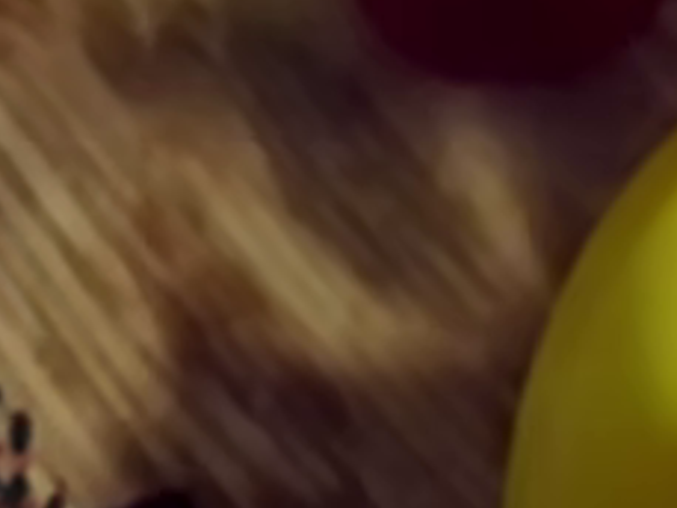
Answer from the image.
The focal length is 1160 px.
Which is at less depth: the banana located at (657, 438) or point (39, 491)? The banana located at (657, 438).
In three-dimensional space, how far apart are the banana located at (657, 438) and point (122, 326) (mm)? Roughly 99 mm.
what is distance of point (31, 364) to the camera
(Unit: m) Roughly 0.200 m.
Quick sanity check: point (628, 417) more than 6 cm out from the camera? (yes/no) Yes.
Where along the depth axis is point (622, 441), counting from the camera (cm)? Roughly 13.4 cm.
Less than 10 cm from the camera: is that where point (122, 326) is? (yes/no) No.
